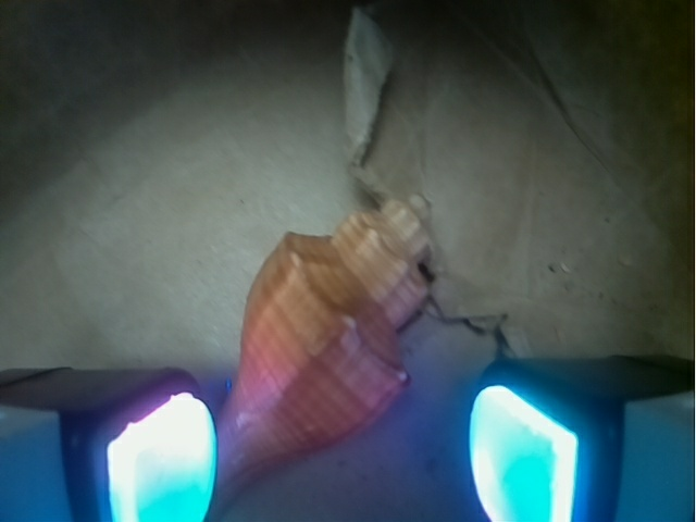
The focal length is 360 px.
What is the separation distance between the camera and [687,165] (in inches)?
3.09

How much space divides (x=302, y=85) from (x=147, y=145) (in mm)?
38

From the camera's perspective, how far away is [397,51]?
0.271 ft

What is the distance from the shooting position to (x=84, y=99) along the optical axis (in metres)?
0.08

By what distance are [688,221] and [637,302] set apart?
0.086ft

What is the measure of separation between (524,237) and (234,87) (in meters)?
0.07

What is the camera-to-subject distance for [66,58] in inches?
2.87

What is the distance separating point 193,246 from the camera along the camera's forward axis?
0.08 meters

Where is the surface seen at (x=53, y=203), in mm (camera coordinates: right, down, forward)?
(-63, -14, 77)

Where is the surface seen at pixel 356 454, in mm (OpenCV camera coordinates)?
(5, 38, 72)

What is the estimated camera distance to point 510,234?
8.0cm

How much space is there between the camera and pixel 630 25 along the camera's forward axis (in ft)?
0.25

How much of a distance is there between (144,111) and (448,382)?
0.297 feet

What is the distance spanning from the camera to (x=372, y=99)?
72 millimetres

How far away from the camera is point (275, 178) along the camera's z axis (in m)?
0.08

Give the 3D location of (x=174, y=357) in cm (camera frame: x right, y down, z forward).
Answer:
(-3.3, 1.9, 7.6)

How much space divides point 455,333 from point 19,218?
4.01 inches

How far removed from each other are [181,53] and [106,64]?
0.02 m
